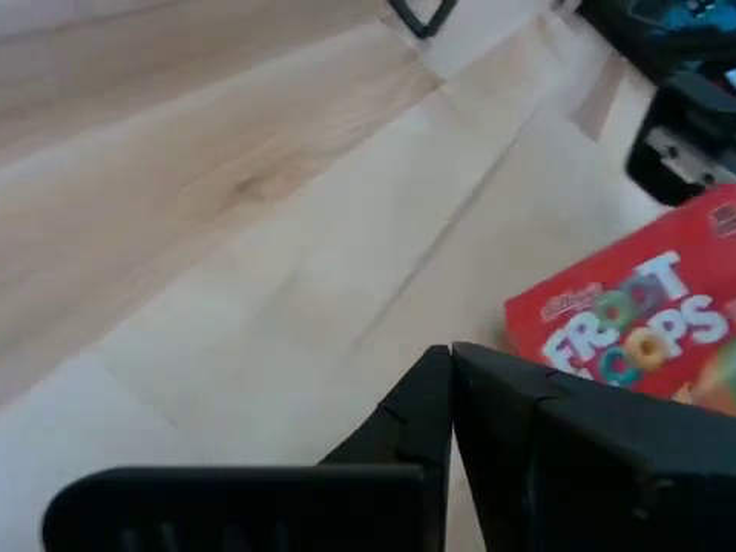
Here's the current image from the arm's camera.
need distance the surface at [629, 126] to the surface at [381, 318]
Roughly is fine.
Approx. 31 centimetres.

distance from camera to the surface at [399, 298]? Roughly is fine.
Approx. 15 centimetres.

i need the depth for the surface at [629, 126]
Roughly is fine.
Approx. 35 centimetres.

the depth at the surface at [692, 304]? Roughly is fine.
Approx. 12 centimetres.

